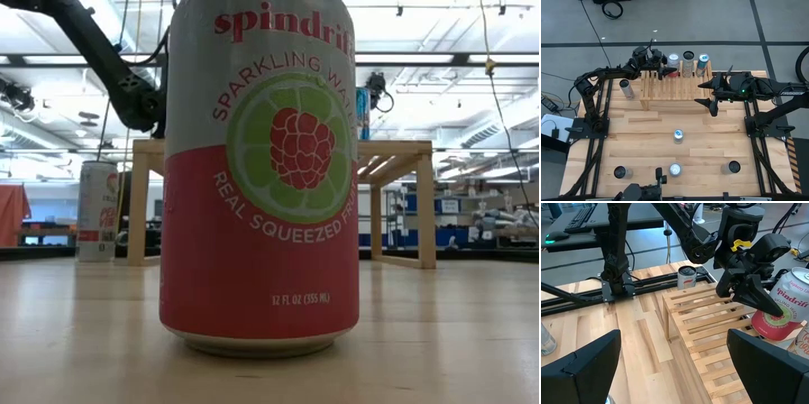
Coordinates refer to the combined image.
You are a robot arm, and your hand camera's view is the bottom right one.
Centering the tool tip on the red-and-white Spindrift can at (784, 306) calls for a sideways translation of 18 centimeters right.
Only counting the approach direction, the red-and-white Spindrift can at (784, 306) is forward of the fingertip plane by 16 centimeters.
